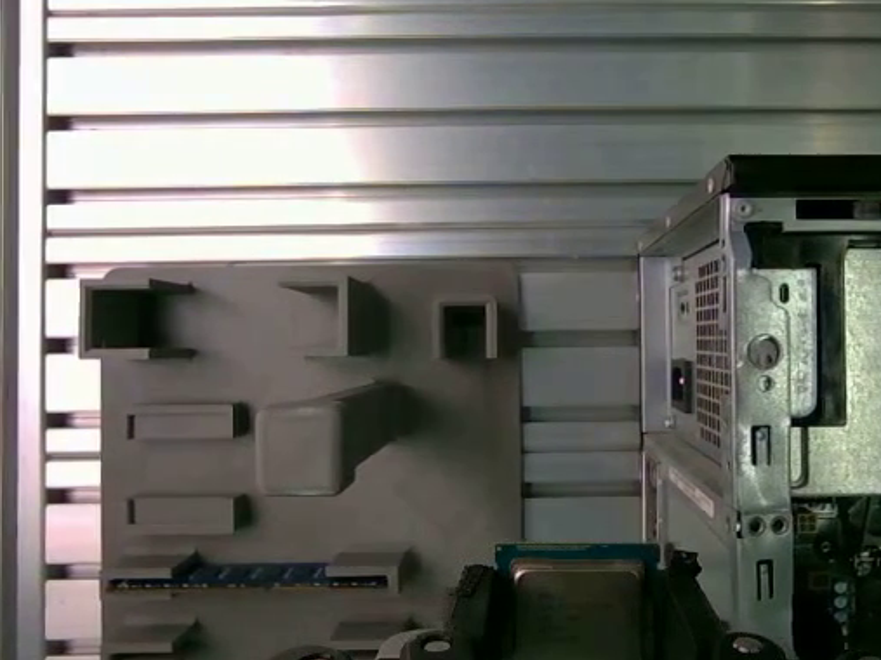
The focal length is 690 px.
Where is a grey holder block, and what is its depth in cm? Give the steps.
Location: (313, 442)
Endpoints: (319, 398), (340, 492)
Span in pixels = √((340 - 319)² + (492 - 398)²) = 96 px
Physical span ≈ 3.1 cm
Distance from the camera = focal length × physical span / span in pixels = 690 × 3.1 / 96 = 22.3 cm
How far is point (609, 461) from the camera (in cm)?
36.6
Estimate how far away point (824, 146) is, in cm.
37.3
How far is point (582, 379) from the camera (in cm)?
36.8
